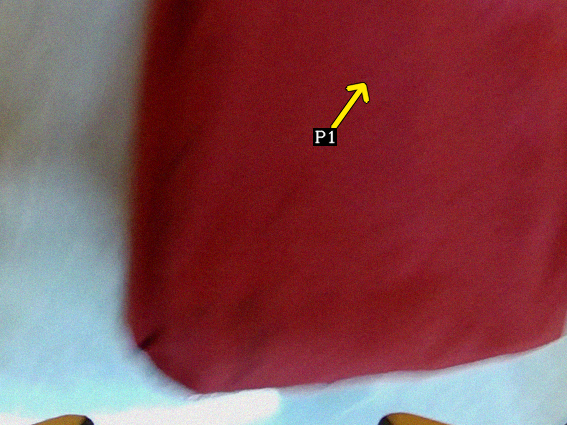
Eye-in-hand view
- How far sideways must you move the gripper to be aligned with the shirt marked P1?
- Right: 62 mm
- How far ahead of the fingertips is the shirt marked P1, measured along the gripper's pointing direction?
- Approximately 110 mm
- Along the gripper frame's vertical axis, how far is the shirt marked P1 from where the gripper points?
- Up: 34 mm
